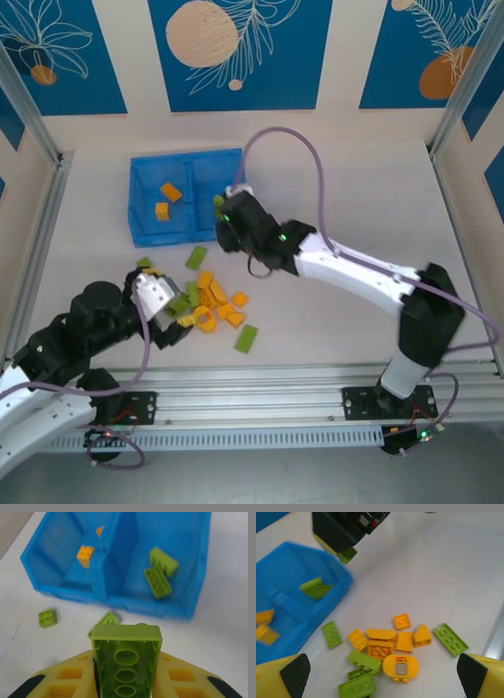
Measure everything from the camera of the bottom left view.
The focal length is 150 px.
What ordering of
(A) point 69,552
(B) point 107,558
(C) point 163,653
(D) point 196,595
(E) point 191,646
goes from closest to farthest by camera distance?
(C) point 163,653 → (D) point 196,595 → (B) point 107,558 → (E) point 191,646 → (A) point 69,552

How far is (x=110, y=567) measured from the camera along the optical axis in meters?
0.25

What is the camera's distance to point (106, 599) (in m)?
0.26

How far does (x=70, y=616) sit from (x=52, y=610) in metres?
0.04

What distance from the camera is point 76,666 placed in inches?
2.78

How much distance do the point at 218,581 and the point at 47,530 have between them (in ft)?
1.15

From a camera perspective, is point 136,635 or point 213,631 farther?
point 213,631

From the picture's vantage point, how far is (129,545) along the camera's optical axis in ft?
1.08

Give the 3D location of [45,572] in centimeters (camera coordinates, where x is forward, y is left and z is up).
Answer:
(31.3, 16.1, 6.7)

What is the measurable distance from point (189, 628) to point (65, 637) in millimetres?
246

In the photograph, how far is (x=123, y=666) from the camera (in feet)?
0.26

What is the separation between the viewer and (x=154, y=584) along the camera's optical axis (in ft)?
0.97

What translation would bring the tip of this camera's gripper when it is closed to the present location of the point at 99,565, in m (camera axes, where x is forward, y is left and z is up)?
(0.133, 0.036, 0.092)

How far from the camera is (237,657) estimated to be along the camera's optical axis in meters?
0.24

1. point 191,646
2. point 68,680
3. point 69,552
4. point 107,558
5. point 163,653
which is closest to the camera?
point 68,680

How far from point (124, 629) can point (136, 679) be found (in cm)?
3.3

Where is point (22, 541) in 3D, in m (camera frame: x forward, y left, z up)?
(0.469, 0.314, 0.197)

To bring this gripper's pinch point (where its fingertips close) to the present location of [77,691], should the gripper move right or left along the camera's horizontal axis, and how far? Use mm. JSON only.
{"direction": "left", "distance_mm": 17}

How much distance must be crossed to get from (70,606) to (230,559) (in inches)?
13.88

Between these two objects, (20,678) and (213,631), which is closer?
(213,631)

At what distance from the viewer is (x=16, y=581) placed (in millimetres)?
410

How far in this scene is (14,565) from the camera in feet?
1.43

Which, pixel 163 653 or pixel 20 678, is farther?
pixel 20 678

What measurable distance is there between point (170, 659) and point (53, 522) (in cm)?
34.8

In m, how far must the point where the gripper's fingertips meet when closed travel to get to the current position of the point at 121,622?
0.21

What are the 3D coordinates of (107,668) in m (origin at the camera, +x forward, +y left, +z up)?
(0.082, 0.009, -0.034)

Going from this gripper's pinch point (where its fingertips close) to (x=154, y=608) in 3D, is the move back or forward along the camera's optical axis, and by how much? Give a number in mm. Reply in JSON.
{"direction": "forward", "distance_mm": 150}
